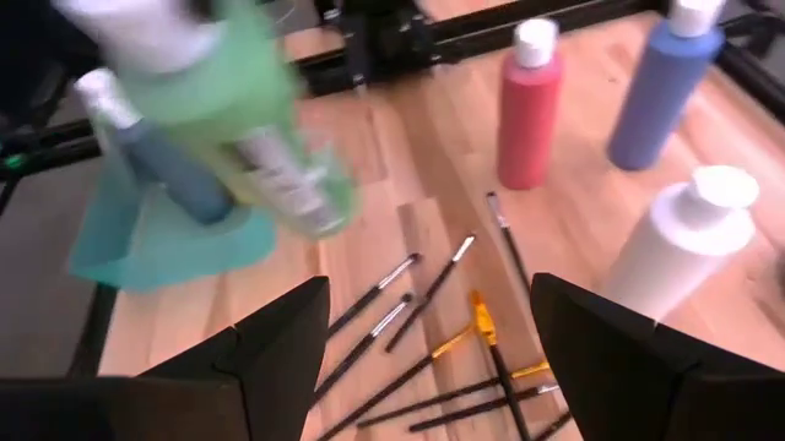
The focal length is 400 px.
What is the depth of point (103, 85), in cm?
36.3
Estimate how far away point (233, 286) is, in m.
0.41
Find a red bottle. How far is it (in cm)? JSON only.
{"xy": [530, 116], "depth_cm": 33.3}
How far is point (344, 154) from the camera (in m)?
0.49
